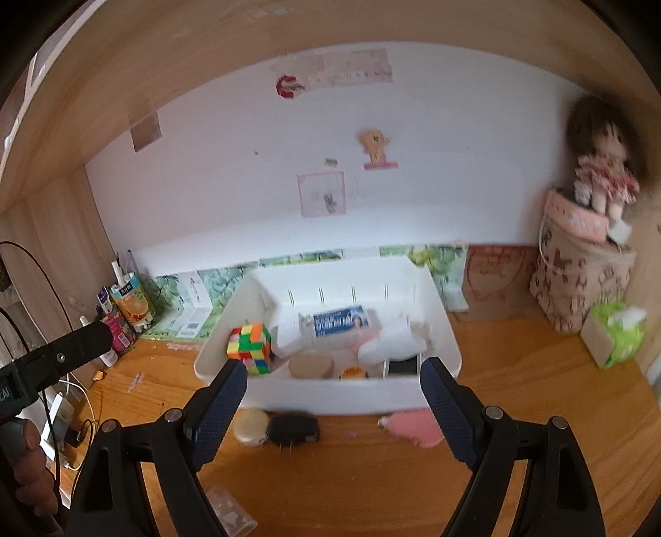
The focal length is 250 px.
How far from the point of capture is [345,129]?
1.035ft

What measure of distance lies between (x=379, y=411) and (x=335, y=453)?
73mm

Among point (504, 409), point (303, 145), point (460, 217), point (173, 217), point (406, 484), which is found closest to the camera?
point (406, 484)

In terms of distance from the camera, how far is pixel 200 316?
51.7 cm

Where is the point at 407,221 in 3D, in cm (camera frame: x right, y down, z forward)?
(11.7, -11.4, 39.0)

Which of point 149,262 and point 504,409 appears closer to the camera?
point 504,409

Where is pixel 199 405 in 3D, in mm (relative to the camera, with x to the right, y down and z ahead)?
(-51, 43, 80)

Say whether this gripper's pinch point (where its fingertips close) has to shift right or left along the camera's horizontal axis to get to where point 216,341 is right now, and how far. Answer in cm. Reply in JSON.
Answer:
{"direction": "left", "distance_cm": 16.9}

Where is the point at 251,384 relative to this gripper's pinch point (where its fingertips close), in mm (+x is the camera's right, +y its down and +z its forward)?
(-93, 67, 131)

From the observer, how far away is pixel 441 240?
1.315 feet

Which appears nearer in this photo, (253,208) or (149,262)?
(253,208)

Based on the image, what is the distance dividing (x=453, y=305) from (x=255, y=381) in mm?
352

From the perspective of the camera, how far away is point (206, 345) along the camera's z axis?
310 mm

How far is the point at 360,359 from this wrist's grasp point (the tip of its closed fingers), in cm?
21.2

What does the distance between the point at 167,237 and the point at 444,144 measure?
538mm

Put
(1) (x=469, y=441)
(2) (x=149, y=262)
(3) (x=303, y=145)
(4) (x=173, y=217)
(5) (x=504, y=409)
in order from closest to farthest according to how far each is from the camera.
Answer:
(1) (x=469, y=441), (5) (x=504, y=409), (3) (x=303, y=145), (4) (x=173, y=217), (2) (x=149, y=262)

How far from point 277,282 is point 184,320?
0.26 metres

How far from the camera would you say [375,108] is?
29.1cm

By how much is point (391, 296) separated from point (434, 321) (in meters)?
0.14

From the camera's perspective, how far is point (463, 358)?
33.5 centimetres

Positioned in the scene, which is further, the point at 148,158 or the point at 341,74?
the point at 148,158

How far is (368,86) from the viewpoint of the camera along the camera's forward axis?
10.69 inches

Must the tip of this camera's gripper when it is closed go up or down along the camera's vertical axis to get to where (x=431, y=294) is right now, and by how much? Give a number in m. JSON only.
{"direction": "up", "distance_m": 0.033}

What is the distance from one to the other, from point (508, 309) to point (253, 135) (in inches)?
20.86

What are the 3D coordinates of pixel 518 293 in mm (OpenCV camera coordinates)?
(369, 2, 418)

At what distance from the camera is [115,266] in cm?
41.0

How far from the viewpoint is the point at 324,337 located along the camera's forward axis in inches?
14.46
